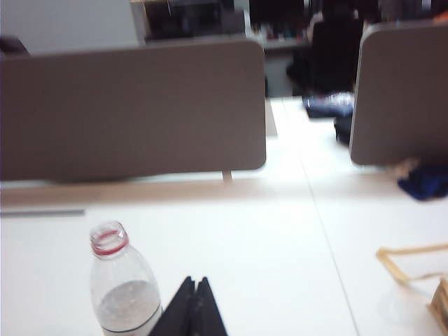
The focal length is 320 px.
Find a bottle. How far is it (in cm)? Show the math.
Location: (123, 285)
Edge pixels: (90, 283), (153, 275)
Size in the image = √((153 - 90)² + (283 - 275)²) = 64 px
Real size ≈ 6.0 cm
Depth = focal length · real size / size in the image = 320 · 6.0 / 64 = 30.0 cm
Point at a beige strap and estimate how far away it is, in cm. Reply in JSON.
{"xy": [383, 255], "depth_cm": 53.7}
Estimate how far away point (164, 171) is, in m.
0.806
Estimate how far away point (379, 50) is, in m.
0.636
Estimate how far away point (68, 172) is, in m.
0.823
